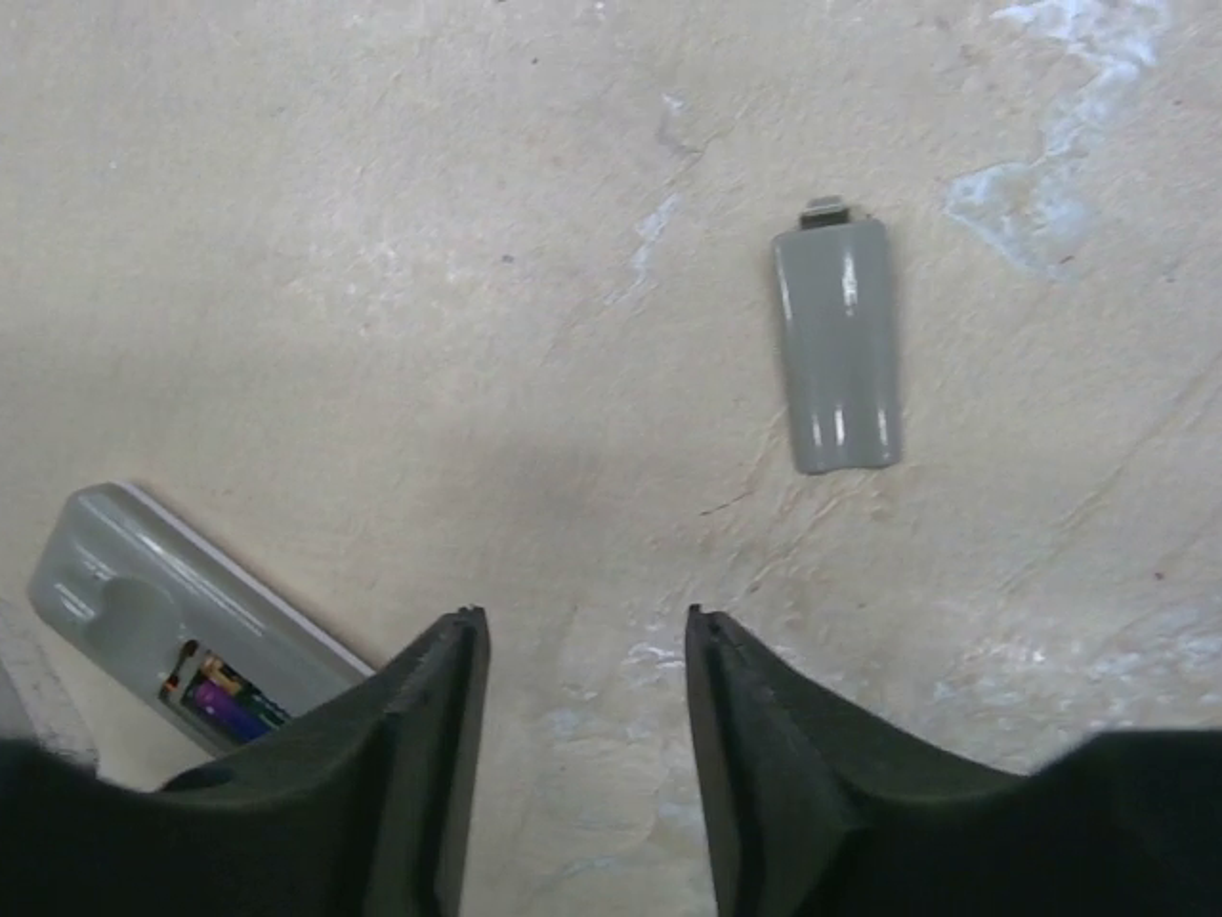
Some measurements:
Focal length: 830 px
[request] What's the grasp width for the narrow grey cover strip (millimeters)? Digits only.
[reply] 26
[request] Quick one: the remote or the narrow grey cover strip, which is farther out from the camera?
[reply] remote
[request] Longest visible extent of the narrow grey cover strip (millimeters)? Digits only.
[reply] 62
